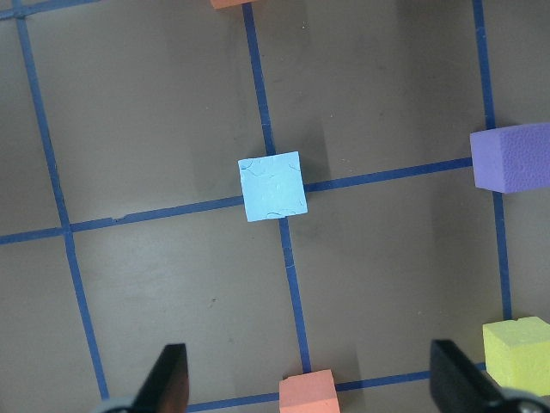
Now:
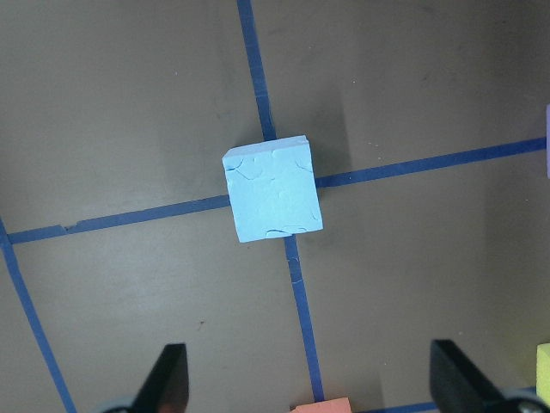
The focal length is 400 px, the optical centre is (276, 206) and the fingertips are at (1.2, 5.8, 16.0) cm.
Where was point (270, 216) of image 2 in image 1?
[270, 202]
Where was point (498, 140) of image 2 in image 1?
[436, 159]
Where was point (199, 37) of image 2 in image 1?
[224, 84]
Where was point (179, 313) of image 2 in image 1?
[196, 291]
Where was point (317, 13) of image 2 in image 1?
[305, 69]
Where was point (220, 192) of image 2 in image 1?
[234, 194]
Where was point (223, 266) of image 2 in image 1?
[233, 252]
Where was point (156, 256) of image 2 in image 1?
[182, 243]
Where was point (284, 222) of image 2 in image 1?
[279, 207]
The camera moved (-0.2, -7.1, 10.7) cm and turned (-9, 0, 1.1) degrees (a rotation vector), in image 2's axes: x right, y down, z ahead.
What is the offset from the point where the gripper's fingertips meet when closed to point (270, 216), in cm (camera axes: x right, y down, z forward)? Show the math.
Match in image 1: (270, 202)
Lens distortion: small
Without the rotation = (270, 202) rotated by (9, 0, -1.1) degrees = (269, 139)
Parallax in y = 139 − 216 = -77 px
Pixels from centre = 139 − 206 = -67 px
Depth = (focal length × move down − pixels from centre × move ahead) / parallax = (400 × (-7.1) − (-67) × 10.7) / (-77) = (-2840 − (-716.9)) / (-77) = -2123.1 / (-77) = 27.6 cm
Right of the camera = (x − centre x) × depth / focal length = (270 − 276) × 27.6 / 400 = -0.4 cm
Down from the camera = (y − centre y) × depth / focal length = (216 − 206) × 27.6 / 400 = 0.7 cm
From the fingertips = (right, down, depth) − fingertips = (-0.4, 0.7, 27.6) − (1.2, 5.8, 16.0) = (-1.6, -5.1, 11.6) cm
Would the fingertips close on that exact spot? no
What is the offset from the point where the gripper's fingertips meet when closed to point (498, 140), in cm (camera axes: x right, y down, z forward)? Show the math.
Match in image 1: (436, 159)
Lens distortion: small
Without the rotation = (436, 159) rotated by (9, 0, -1.1) degrees = (440, 90)
Parallax in x = 440 − 498 = -58 px
Pixels from centre = 440 − 276 = 164 px
Depth = (focal length × move right − pixels from centre × move ahead) / parallax = (400 × (-0.2) − 164 × 10.7) / (-58) = (-80 − 1754.8) / (-58) = -1834.8 / (-58) = 31.6 cm
Right of the camera = (x − centre x) × depth / focal length = (498 − 276) × 31.6 / 400 = 17.5 cm
Down from the camera = (y − centre y) × depth / focal length = (140 − 206) × 31.6 / 400 = -5.2 cm
From the fingertips = (right, down, depth) − fingertips = (17.5, -5.2, 31.6) − (1.2, 5.8, 16.0) = (16.3, -11.0, 15.6) cm
Would the fingertips close on that exact spot? no
